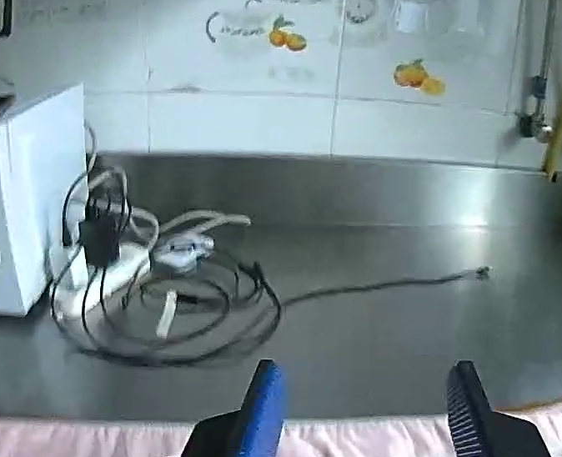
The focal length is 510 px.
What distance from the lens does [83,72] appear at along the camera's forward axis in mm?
836

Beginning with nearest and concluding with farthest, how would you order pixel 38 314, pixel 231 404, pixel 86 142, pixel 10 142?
pixel 231 404
pixel 10 142
pixel 38 314
pixel 86 142

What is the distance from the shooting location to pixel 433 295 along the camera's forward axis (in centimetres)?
71.9

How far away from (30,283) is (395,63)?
68.5 cm

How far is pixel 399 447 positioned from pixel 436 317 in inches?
10.73

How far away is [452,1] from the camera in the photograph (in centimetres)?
81.6

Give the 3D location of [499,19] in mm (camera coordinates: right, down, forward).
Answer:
(387, -390, 828)

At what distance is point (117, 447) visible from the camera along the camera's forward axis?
418mm

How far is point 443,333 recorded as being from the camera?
2.059 feet

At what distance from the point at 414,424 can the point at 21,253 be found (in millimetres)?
498

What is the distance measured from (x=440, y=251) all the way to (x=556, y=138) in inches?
13.93

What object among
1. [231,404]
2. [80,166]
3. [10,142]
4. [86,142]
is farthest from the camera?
[86,142]

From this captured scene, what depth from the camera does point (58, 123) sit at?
68.5 cm

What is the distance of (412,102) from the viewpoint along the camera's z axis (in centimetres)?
89.2

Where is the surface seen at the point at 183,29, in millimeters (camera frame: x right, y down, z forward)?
(-173, -335, 821)

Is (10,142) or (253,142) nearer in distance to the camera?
(10,142)

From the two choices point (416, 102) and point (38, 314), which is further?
point (416, 102)

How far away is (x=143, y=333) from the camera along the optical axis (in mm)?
605

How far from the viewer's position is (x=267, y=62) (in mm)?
854

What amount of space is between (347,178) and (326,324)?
0.355 metres

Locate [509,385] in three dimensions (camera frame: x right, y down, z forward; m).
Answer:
(0.256, 0.181, 0.525)

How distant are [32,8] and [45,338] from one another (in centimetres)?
57.3

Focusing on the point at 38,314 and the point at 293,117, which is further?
the point at 293,117
